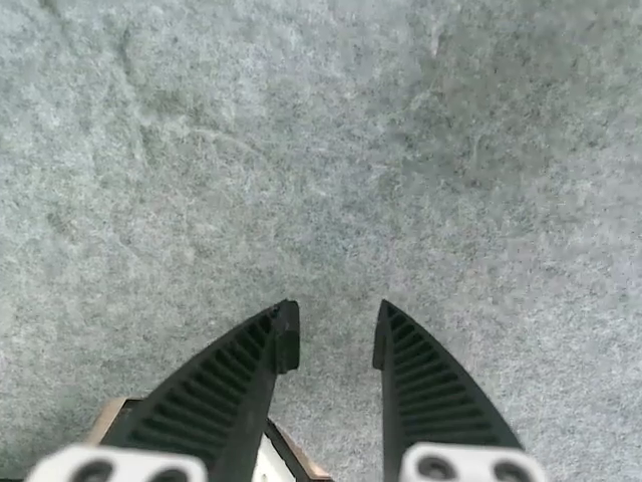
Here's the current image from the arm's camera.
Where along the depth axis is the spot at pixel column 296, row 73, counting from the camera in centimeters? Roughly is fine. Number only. 19
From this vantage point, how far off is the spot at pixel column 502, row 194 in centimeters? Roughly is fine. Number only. 21
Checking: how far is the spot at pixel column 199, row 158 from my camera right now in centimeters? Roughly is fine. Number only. 20
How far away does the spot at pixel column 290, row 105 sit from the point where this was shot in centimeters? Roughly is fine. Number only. 19
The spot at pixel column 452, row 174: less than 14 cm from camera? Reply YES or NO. NO
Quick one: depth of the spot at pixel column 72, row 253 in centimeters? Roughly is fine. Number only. 21
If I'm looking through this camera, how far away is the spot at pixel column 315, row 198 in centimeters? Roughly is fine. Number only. 20
